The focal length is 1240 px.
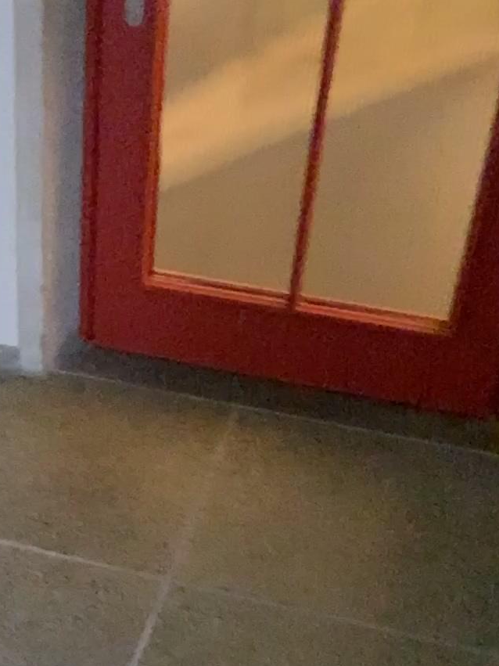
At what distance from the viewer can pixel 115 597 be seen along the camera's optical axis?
246 cm

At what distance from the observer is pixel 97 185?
3.02 metres

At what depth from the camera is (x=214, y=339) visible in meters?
3.16

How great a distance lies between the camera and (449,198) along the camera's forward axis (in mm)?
3104

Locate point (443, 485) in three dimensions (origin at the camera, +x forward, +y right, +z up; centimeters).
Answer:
(288, 44, -35)

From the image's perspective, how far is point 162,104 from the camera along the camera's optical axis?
294cm

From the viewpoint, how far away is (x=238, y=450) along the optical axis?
2.94m

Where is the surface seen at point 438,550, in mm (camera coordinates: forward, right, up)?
(2681, 402, -465)

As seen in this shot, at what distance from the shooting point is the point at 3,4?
2.69 m

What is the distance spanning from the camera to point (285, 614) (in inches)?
96.9

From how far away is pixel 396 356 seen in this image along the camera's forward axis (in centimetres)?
309
